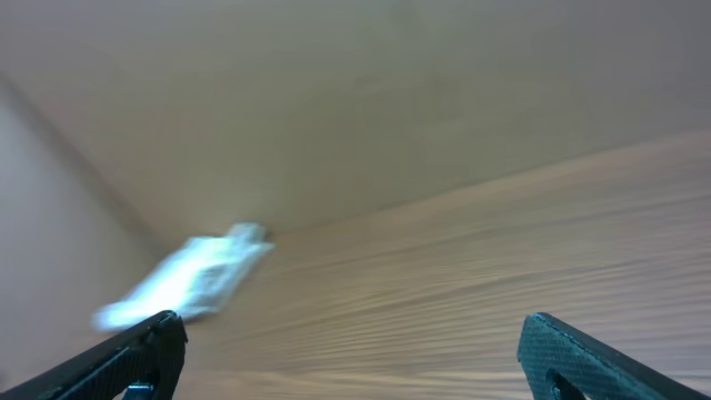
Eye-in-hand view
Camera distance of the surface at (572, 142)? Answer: 0.536 meters
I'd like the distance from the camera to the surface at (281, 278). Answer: 0.629 meters
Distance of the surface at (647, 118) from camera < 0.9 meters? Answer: Yes
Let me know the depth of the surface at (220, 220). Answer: 0.870 meters
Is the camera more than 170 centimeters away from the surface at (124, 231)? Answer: No
